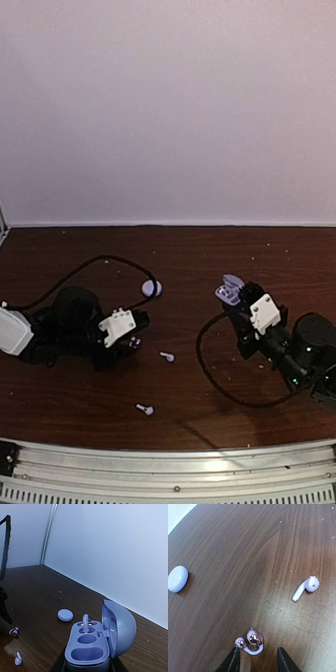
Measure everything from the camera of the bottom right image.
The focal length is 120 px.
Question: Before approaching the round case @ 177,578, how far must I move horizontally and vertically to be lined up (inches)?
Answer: left: 5.3 inches, then up: 1.5 inches

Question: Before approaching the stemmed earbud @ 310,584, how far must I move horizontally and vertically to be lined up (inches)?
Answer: right: 2.1 inches, then up: 1.9 inches

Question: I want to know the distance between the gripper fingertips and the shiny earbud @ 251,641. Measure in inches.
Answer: 0.6 inches

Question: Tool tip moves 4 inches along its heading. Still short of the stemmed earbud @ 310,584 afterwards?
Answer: no

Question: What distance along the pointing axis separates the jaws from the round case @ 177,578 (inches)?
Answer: 3.7 inches

